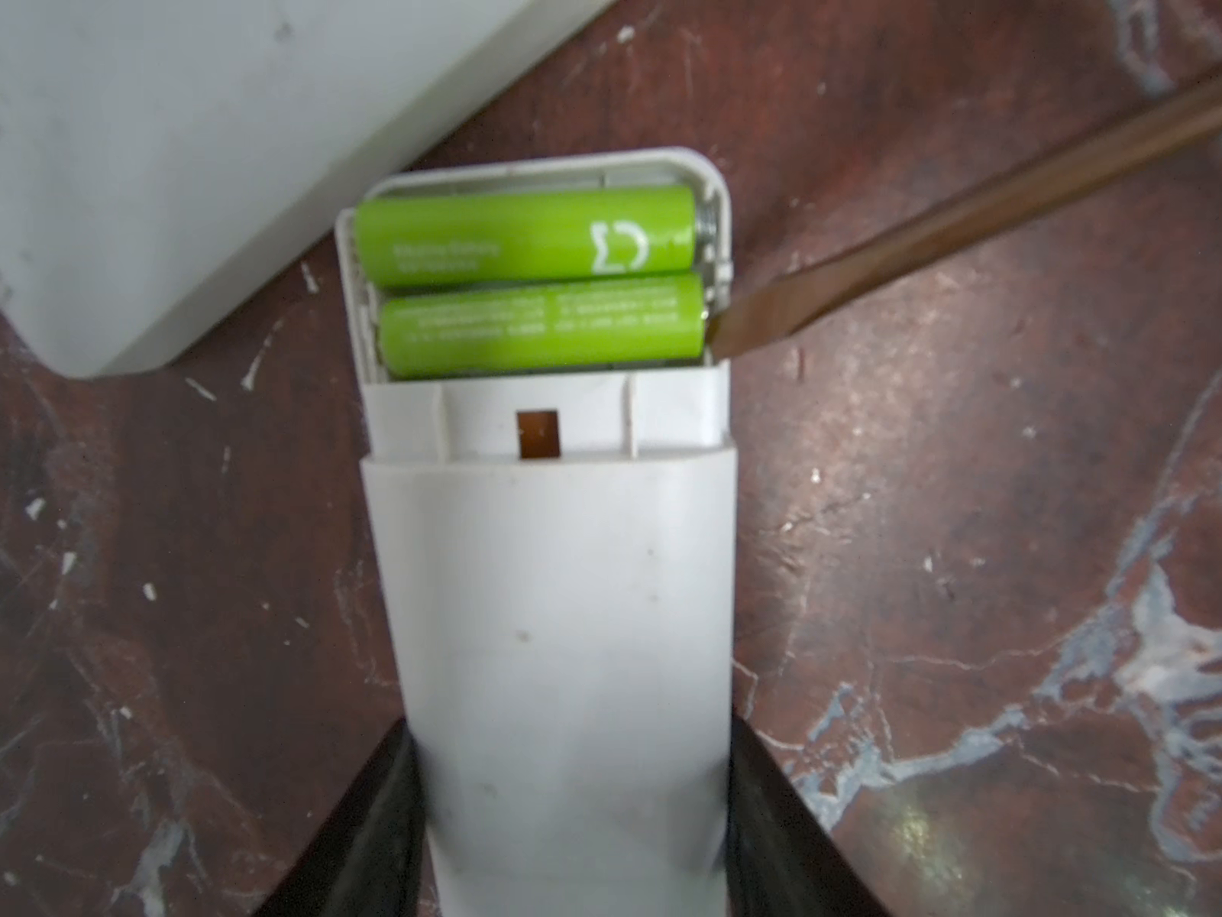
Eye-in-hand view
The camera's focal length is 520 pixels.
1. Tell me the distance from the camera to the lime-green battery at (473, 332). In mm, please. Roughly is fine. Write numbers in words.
Sixty-six millimetres
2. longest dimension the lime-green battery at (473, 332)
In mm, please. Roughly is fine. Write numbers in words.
Forty-two millimetres
